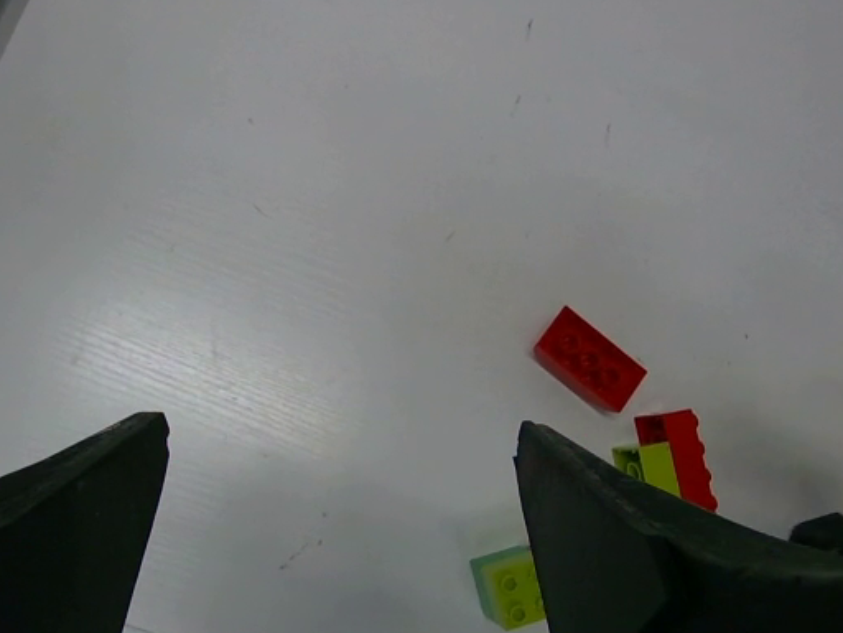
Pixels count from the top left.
Test: the red lego @ (591, 366) width greater than 50 mm? No.
how far away is the yellow-green lego @ (504, 576) from the camera in this shot
Roughly is fine. 335 mm.
The red lego @ (591, 366): how long? Roughly is fine. 62 mm.
How much distance separates the camera from the red lego @ (591, 366)? Roughly is fine. 377 mm.
What is the Euclidean distance between the red lego @ (591, 366) and the yellow-green lego @ (504, 576)? Roughly is fine. 131 mm.
